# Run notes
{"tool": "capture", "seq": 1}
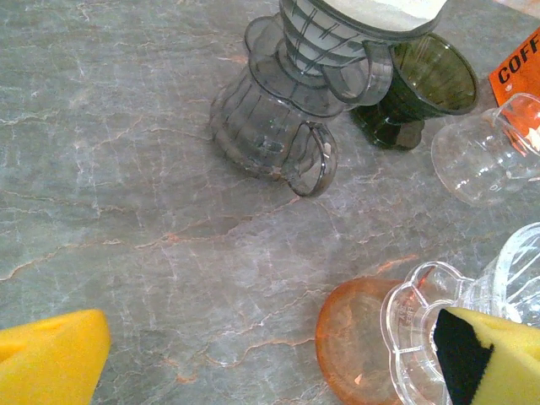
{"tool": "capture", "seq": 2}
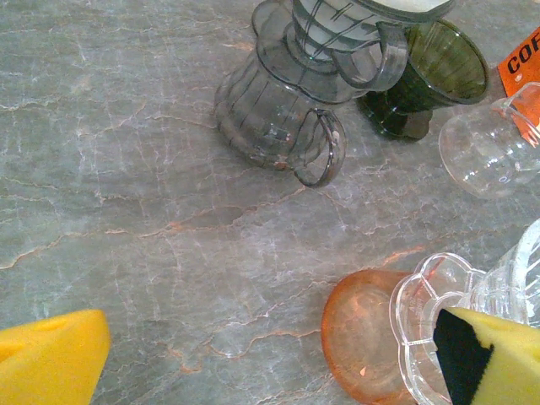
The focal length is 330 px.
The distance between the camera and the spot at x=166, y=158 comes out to 27.6cm.
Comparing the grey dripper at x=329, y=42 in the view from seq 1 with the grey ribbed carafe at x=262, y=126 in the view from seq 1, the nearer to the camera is the grey dripper.
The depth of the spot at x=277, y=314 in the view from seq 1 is 26.5cm.
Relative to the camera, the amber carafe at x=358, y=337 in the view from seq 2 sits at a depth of 27.2cm.
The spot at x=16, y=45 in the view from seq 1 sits 28.2cm from the camera.
